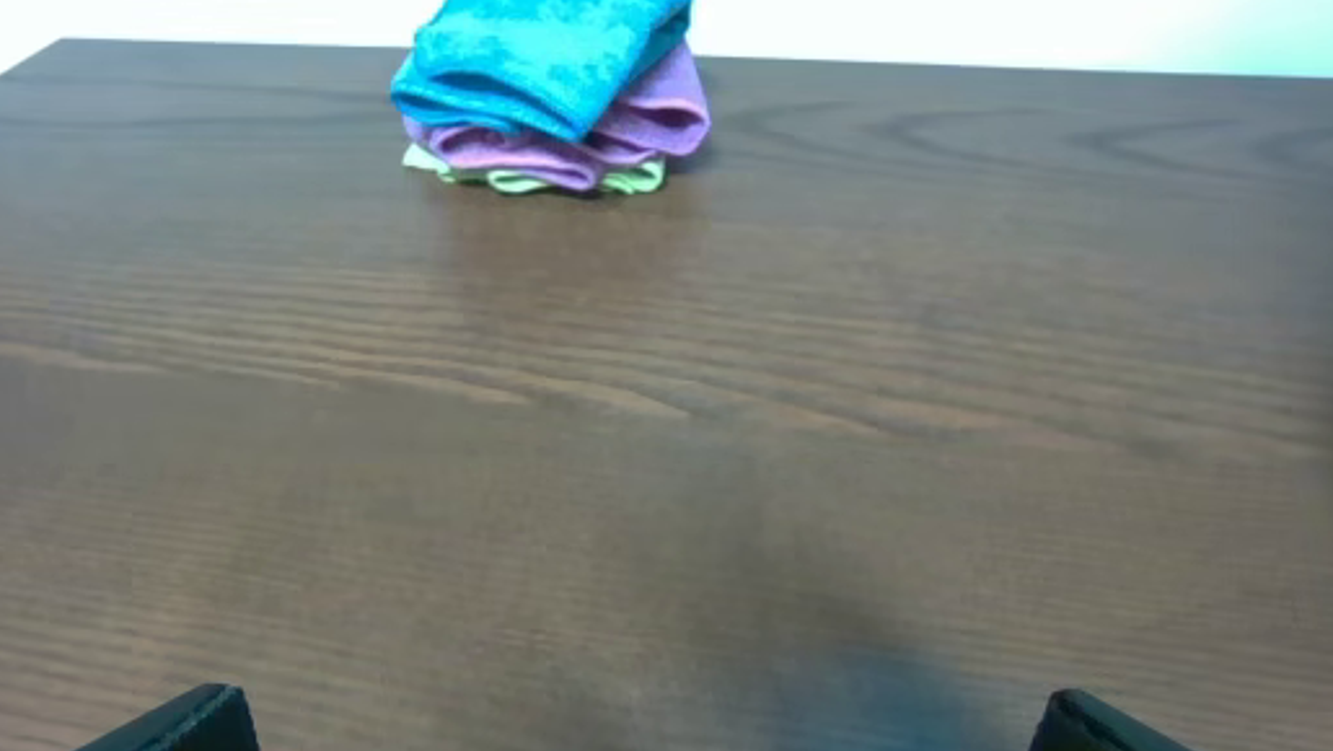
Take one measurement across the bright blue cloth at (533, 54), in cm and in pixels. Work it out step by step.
Physical size: about 12.4 cm
Edge pixels: (410, 54), (663, 54)
Size in the image = 663 - 410 = 253 px
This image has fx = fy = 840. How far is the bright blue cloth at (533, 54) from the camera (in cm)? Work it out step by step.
Depth = focal length * physical size / size in the image = 840 * 12.4 / 253 = 41.2 cm
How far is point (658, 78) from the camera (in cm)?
42.6
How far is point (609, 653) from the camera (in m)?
0.253
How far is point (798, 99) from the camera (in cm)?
51.4
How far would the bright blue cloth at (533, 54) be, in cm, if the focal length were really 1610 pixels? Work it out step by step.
Depth = focal length * physical size / size in the image = 1610 * 12.4 / 253 = 78.9 cm
